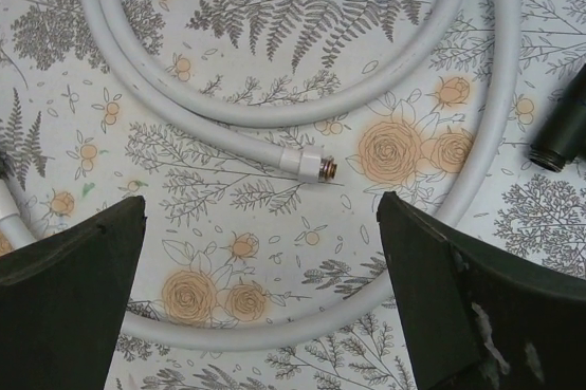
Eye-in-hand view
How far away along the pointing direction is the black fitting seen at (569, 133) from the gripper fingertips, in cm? Looks like 8.1 centimetres.
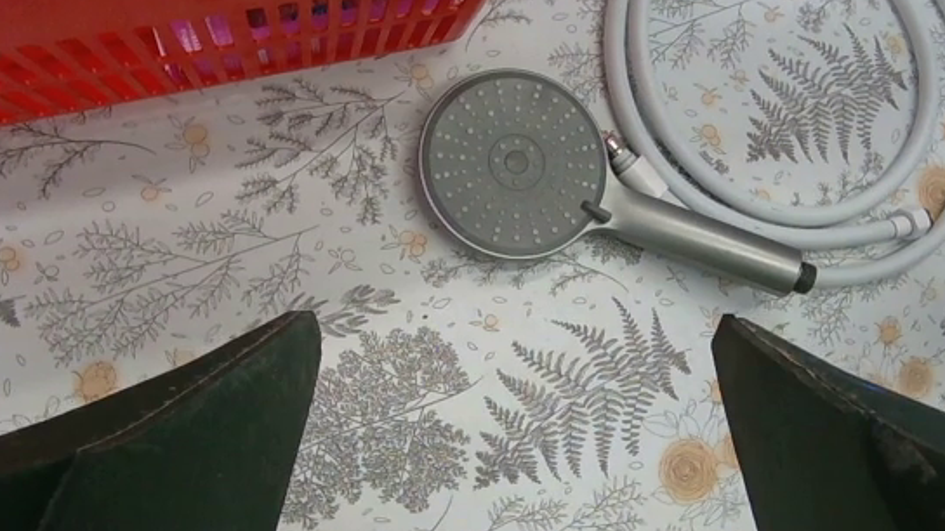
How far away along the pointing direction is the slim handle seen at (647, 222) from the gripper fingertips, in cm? Looks like 20.4 centimetres.
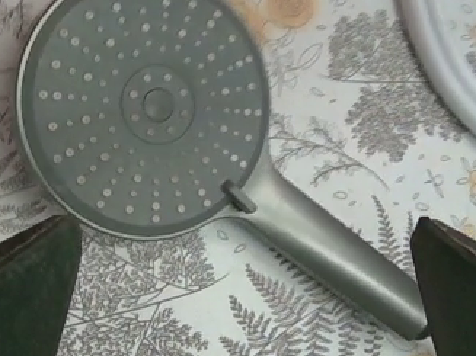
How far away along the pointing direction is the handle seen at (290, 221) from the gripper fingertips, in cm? Looks like 7.9 centimetres.
